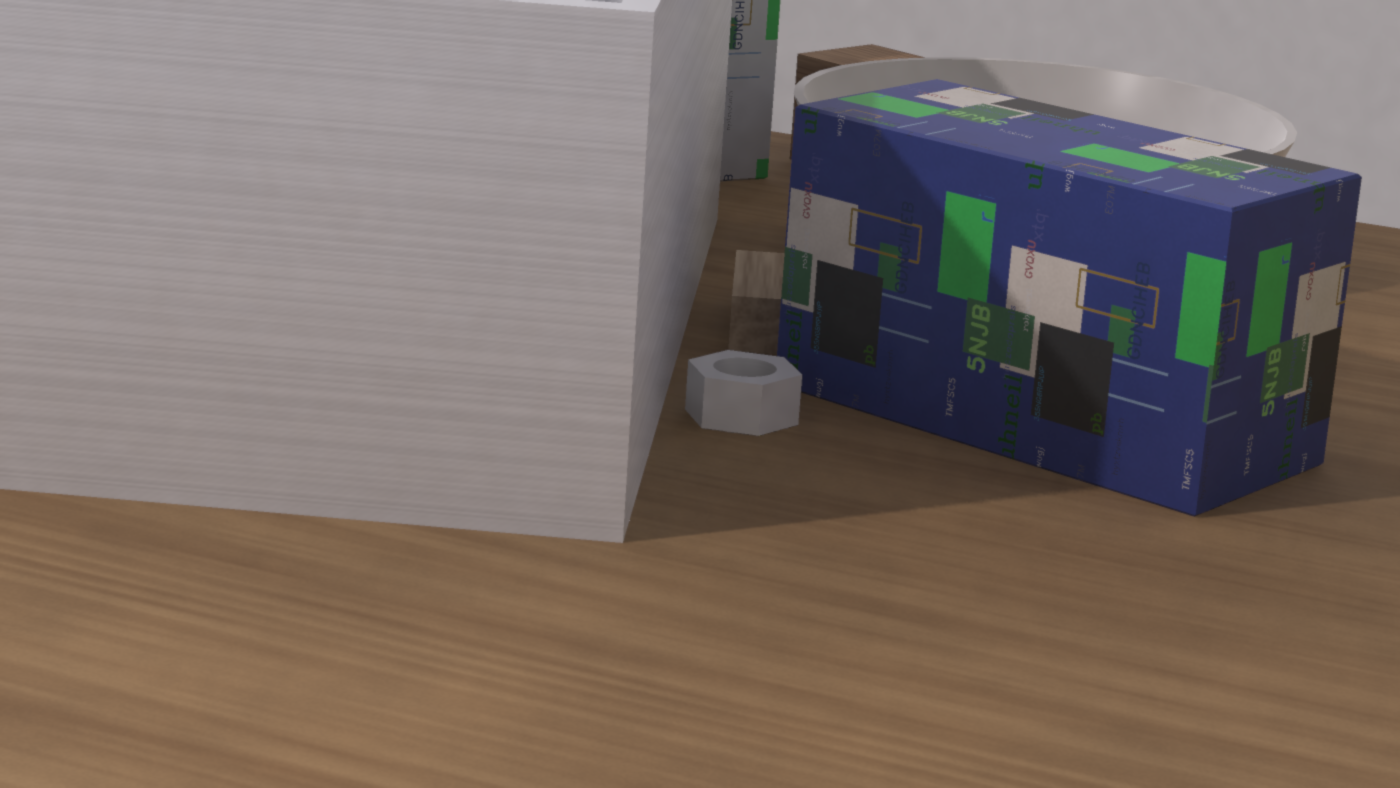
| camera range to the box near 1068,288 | 72.0 centimetres |
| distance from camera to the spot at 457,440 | 66.4 centimetres |
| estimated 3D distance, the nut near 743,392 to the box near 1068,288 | 8.5 centimetres |
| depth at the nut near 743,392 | 74.4 centimetres |
